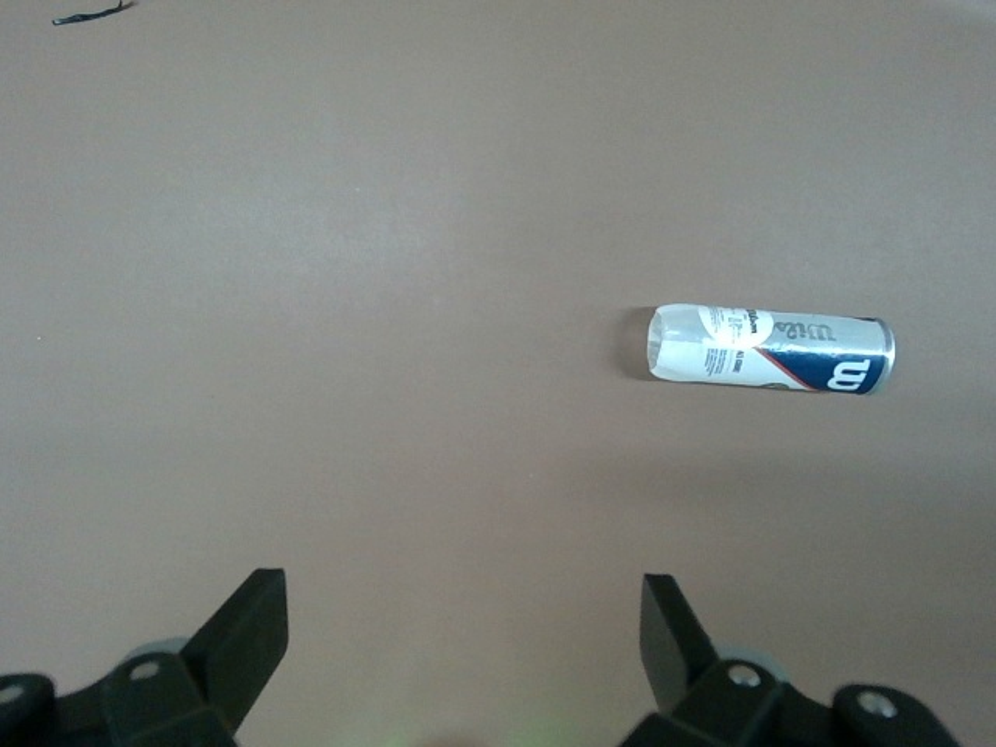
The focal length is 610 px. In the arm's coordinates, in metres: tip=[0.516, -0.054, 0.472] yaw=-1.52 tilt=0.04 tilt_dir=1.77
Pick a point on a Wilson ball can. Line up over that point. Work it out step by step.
Wilson ball can: at (696, 343)
Where the gripper would land: (510, 396)
Gap right in the picture ≈ 0.174 m
Gap up in the picture ≈ 0.056 m
Picture right, in the arm's axes = (cos(yaw), sin(yaw)) = (cos(-1.52), sin(-1.52)) = (0.051, -0.999)
Picture up, in the arm's axes = (-sin(yaw), cos(yaw)) = (0.999, 0.051)
Move = gap right * picture right + gap up * picture up = 0.174 * (0.051, -0.999) + 0.056 * (0.999, 0.051) = (0.065, -0.171) m
Target = tip + move = (0.516, -0.054) + (0.065, -0.171) = (0.581, -0.225) m
Distance to move = sqrt(0.065^2 + (-0.171)^2) = 0.183 m
Lined up to begin with (within 0.02 m)? 0.183 >= 0.02, so no
